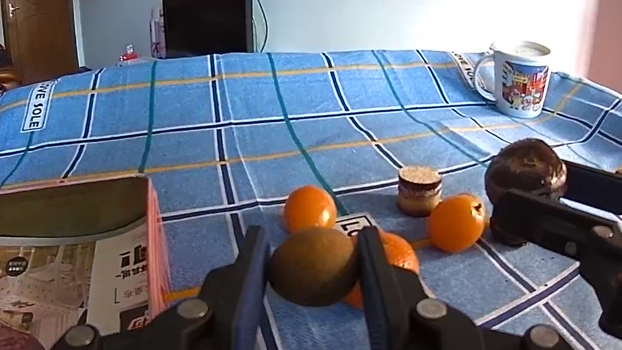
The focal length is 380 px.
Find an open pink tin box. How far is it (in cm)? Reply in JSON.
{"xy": [13, 208], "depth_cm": 19.8}
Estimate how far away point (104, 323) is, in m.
0.16
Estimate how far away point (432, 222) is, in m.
0.23
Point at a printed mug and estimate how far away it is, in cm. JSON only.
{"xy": [521, 78], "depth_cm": 45.5}
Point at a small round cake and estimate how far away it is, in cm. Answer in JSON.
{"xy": [420, 191], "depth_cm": 26.2}
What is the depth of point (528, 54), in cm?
45.9
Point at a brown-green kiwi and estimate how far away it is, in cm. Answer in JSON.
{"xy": [314, 267], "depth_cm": 10.3}
